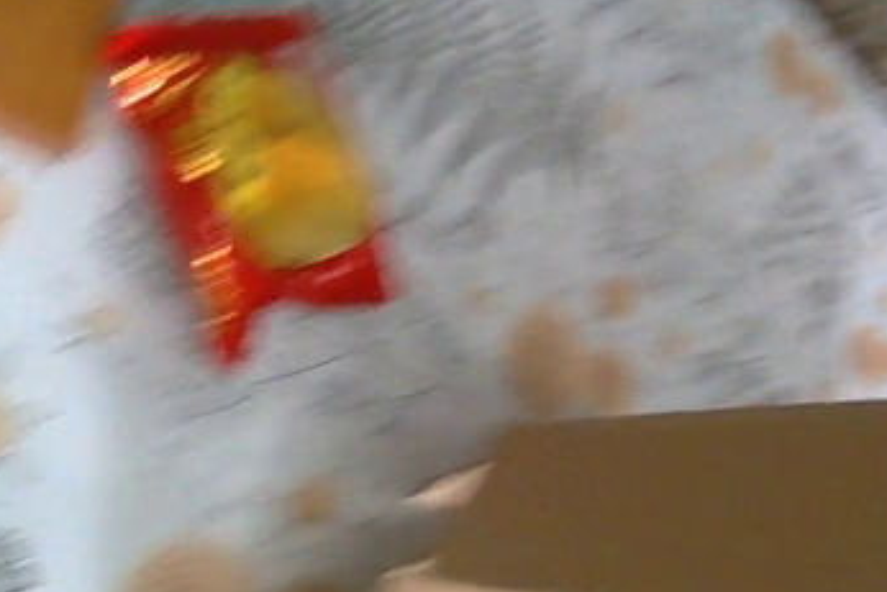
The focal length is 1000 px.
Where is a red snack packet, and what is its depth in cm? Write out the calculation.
Position in the image: (257, 172)
Opposite edges: (200, 22), (308, 304)
Size in the image = sqrt((308 - 200)^2 + (304 - 22)^2) = 302 px
Physical size ≈ 8.8 cm
Distance from the camera = focal length * physical size / size in the image = 1000 * 8.8 / 302 = 29.1 cm
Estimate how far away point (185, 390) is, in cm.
30.0
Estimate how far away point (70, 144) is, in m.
0.265
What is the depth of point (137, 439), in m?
0.289
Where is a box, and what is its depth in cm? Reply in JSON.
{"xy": [685, 544], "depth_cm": 21.3}
